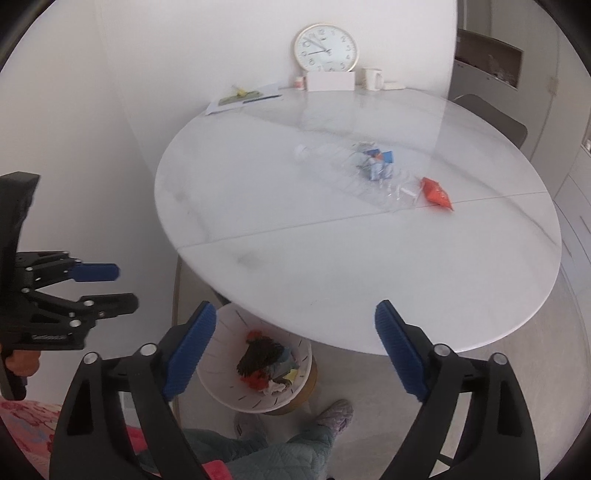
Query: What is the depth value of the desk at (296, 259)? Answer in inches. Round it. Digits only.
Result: 12
